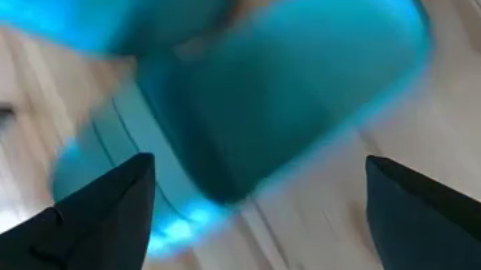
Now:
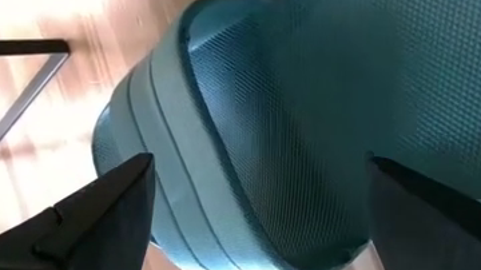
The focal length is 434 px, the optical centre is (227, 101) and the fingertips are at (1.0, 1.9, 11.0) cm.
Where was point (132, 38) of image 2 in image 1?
[77, 101]
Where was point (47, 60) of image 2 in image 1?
out of view
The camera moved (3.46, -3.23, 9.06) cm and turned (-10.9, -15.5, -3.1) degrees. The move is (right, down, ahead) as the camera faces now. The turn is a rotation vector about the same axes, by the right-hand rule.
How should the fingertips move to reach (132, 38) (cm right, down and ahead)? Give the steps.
In image 1: (77, 101)
Lens distortion: small
Corrected for the turn = (77, 101) rotated by (10.9, 15.5, 3.1) degrees = (201, 14)
Shift in x = 201 − 132 = 69 px
Pixels from centre = 201 − 227 = -26 px
Depth = (focal length × move right − pixels from centre × move ahead) ÷ shift = (434 × 3.46 − (-26) × 9.06) ÷ 69 = (1501.64 − (-235.56)) ÷ 69 = 1737.2 ÷ 69 = 25.2 cm
Right of the camera = (x − centre x) × depth ÷ focal length = (132 − 227) × 25.2 ÷ 434 = -5.5 cm
Down from the camera = (y − centre y) × depth ÷ focal length = (38 − 101) × 25.2 ÷ 434 = -3.7 cm
Offset = (right, down, depth) − fingertips = (-5.5, -3.7, 25.2) − (1.0, 1.9, 11.0) = (-6.5, -5.6, 14.2) cm
Would closing now pinch that exact spot? no
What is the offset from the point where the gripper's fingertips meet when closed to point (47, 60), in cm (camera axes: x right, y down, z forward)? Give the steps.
In image 1: out of view, so can't triangulate
Estimated depth ≈ 31.4 cm
Right of the camera = (x − centre x) × depth ÷ focal length = (47 − 227) × 31.4 ÷ 434 = -13.0 cm
Down from the camera = (y − centre y) × depth ÷ focal length = (60 − 101) × 31.4 ÷ 434 = -3.0 cm
Offset = (right, down, depth) − fingertips = (-13.0, -3.0, 31.4) − (1.0, 1.9, 11.0) = (-14.0, -4.9, 20.4) cm
Would closing now pinch that exact spot? no
